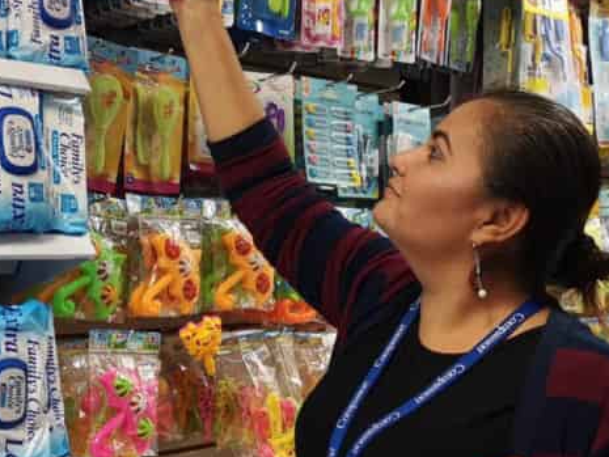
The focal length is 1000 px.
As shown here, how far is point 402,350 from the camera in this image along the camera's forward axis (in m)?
1.28

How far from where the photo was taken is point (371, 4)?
7.42 ft

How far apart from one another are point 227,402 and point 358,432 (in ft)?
2.63

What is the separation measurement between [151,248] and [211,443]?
0.63m

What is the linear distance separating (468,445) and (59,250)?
0.70 meters

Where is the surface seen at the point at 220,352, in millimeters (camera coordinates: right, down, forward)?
(-170, 253, 2006)

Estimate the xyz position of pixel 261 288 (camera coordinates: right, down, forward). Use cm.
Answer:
(-9, 12, 202)

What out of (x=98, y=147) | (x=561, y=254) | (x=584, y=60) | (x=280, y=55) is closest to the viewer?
(x=561, y=254)

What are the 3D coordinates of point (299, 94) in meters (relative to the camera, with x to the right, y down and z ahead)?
(-0.01, -0.29, 2.18)

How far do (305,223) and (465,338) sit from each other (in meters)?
0.40

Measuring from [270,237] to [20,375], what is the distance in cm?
44

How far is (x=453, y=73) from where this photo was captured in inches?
105

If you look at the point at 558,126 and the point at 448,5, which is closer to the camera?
the point at 558,126

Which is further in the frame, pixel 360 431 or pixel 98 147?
pixel 98 147

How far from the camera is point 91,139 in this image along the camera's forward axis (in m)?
1.76

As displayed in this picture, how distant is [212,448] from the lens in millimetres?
2264

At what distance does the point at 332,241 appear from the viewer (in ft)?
5.07

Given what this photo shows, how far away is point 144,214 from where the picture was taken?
6.07ft

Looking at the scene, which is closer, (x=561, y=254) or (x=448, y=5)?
(x=561, y=254)

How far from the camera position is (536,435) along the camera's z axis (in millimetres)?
1094

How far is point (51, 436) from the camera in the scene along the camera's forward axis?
1478 mm

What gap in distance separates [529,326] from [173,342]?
94 cm

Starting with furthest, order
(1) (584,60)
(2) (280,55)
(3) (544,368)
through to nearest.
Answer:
1. (1) (584,60)
2. (2) (280,55)
3. (3) (544,368)
